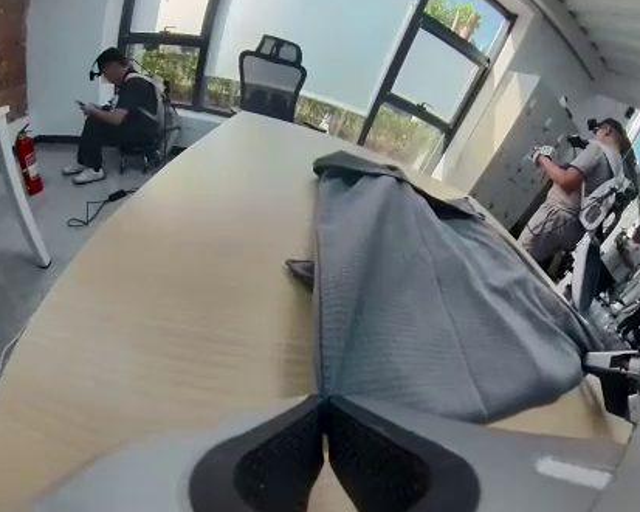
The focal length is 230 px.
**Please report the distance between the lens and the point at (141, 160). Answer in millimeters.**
Approximately 1585 millimeters.

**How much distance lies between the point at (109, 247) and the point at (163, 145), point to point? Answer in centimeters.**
About 205 centimeters apart.

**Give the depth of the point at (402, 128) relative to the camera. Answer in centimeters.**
Depth: 228 centimeters.

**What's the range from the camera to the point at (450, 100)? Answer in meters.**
It's about 2.06 meters away.

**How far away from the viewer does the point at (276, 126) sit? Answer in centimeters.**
The point at (276, 126) sits about 63 centimeters away.

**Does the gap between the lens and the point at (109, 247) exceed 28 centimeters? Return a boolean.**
false

